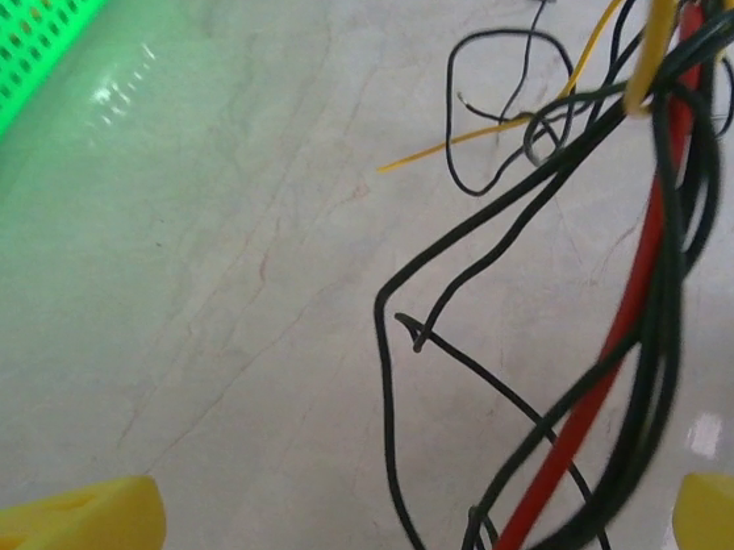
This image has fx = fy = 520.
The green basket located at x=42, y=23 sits 25.9 centimetres from the gripper's fingertips.
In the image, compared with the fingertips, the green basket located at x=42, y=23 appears higher.
